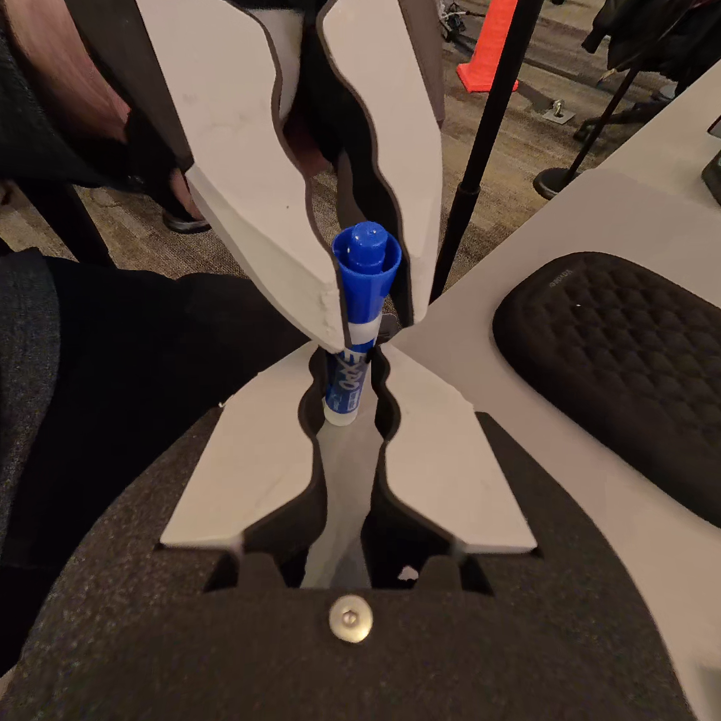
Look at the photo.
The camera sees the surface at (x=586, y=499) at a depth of 17.5 cm.
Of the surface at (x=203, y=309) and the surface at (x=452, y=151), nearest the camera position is the surface at (x=203, y=309).
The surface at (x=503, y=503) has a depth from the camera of 7.0 cm.
